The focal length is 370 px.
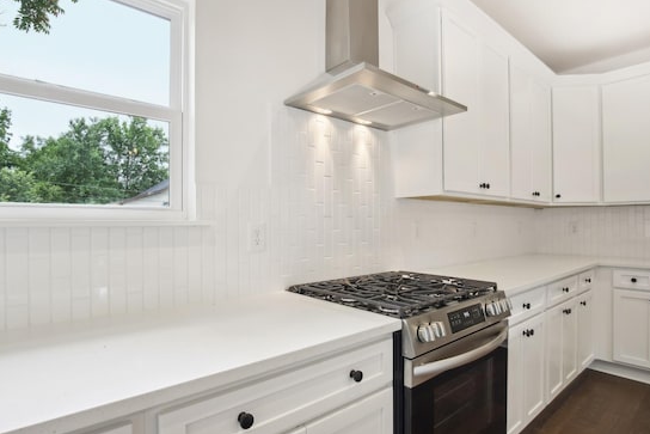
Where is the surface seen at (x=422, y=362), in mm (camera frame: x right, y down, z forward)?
(339, 511, 1339)

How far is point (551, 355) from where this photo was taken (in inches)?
94.5

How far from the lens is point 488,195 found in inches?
98.0

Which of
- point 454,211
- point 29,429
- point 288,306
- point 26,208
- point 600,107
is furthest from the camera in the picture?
point 600,107

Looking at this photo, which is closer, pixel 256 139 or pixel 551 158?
pixel 256 139

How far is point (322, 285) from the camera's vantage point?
184 cm

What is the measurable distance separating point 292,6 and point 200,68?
2.12ft

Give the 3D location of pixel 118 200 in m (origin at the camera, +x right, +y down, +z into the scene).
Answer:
(-0.78, -0.06, 1.38)

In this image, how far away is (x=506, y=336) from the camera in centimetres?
181

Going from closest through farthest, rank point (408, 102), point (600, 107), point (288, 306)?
point (288, 306)
point (408, 102)
point (600, 107)

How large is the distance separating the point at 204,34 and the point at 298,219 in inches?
35.8

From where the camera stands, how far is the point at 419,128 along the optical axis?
225 cm

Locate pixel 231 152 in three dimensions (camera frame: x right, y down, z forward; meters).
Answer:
(-0.41, -0.28, 1.60)

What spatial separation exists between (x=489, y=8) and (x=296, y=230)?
2.27m

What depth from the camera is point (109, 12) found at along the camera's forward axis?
4.60 feet

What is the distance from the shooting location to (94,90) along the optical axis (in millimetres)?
1341

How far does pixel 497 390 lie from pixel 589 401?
4.75ft

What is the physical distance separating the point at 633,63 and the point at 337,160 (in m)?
3.31

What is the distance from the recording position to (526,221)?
12.7 ft

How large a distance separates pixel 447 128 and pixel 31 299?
2085mm

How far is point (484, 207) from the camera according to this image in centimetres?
320

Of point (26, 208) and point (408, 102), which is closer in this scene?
point (26, 208)

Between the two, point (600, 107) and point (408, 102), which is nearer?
point (408, 102)
